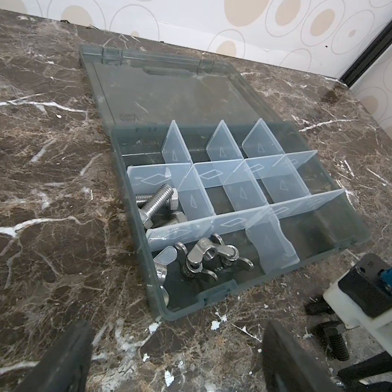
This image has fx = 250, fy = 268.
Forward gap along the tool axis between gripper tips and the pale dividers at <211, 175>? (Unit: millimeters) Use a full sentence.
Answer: The axial distance from the jaws to the pale dividers at <211, 175> is 224 millimeters.
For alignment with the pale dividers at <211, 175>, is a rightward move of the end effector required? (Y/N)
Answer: Y
